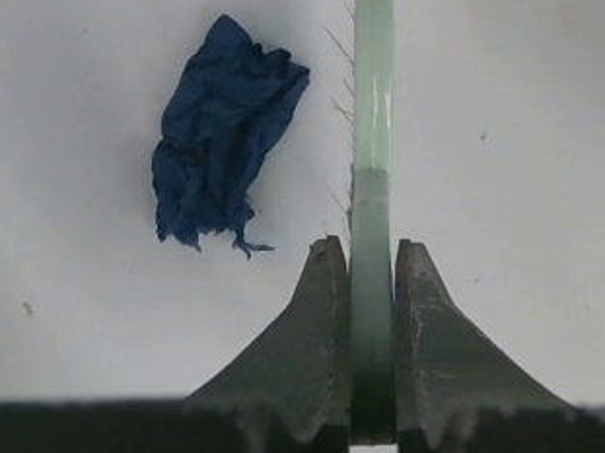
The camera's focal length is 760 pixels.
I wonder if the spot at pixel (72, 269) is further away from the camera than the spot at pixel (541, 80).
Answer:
Yes.
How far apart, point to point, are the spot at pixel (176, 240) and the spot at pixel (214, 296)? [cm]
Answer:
3.6 cm.
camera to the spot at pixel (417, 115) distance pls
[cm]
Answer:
36.8 cm.
